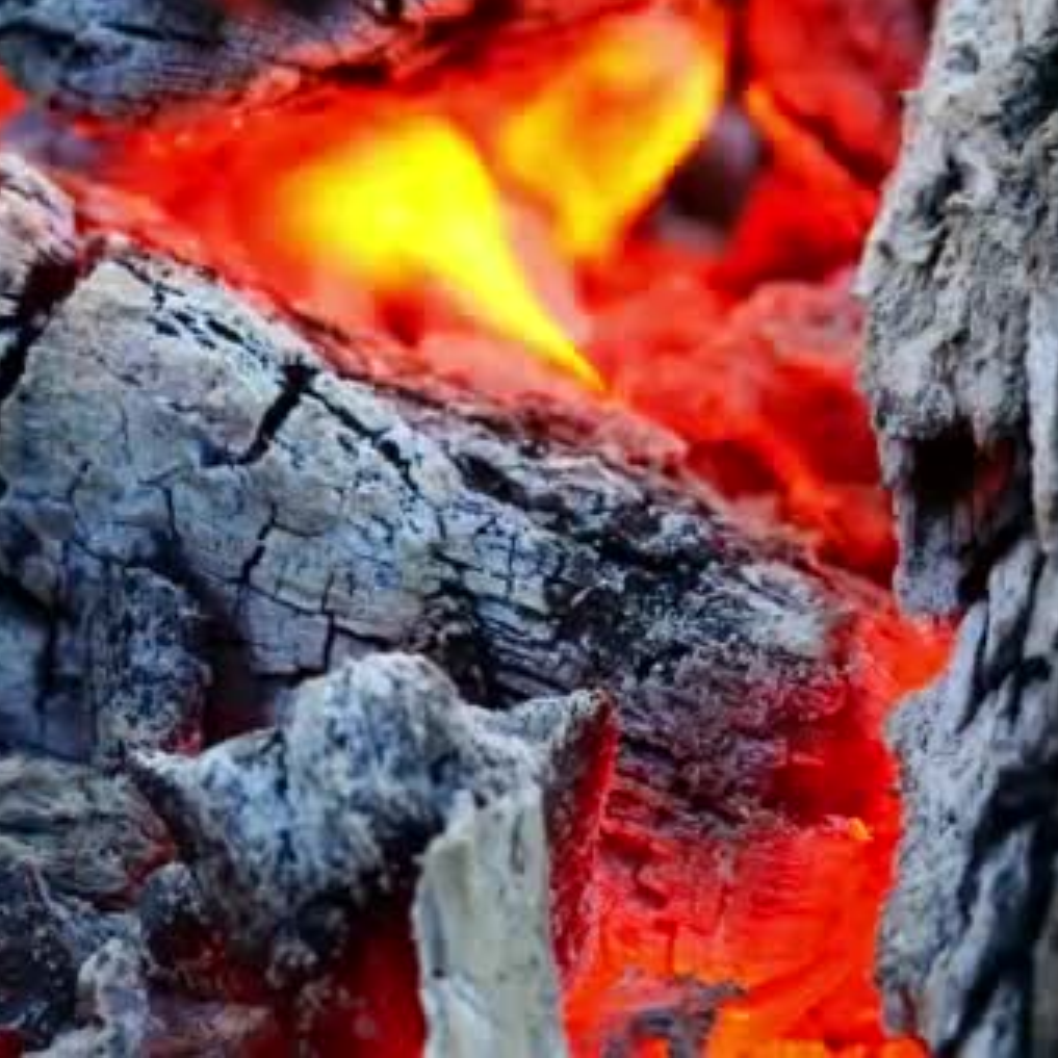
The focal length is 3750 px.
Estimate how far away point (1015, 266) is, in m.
0.501
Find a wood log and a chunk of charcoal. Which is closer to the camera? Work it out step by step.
Wood log: at (166, 491), depth ≈ 56.8 cm
Chunk of charcoal: at (338, 800), depth ≈ 47.1 cm
Comparison: 47.1 < 56.8
Closer to the camera: chunk of charcoal
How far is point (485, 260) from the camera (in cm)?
64.9
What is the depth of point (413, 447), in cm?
56.6
